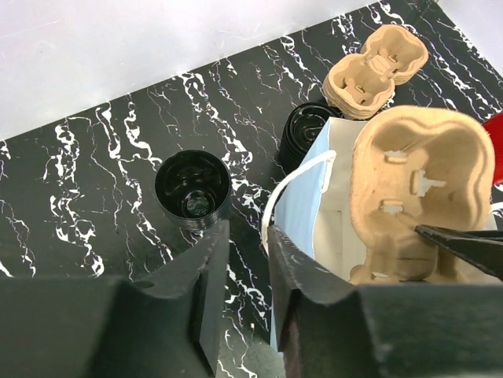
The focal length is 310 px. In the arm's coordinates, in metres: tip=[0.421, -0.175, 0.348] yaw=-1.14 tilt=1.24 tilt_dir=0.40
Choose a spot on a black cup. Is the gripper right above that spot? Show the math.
Black cup: at (306, 121)
Going straight down, the gripper lands at: (229, 284)
Error right in the picture ~ 0.108 m
Error up in the picture ~ 0.234 m
Picture right, in the arm's axes = (cos(yaw), sin(yaw)) = (cos(-1.14), sin(-1.14)) = (0.418, -0.909)
Picture up, in the arm's axes = (-sin(yaw), cos(yaw)) = (0.909, 0.418)
Move = error right * picture right + error up * picture up = 0.108 * (0.418, -0.909) + 0.234 * (0.909, 0.418) = (0.258, 0.000) m
New position = tip + move = (0.421, -0.175) + (0.258, 0.000) = (0.679, -0.175) m
Length of the move = sqrt(0.258**2 + 0.000**2) = 0.258 m
Lined up (within 0.02 m)? 0.258 >= 0.02, so no
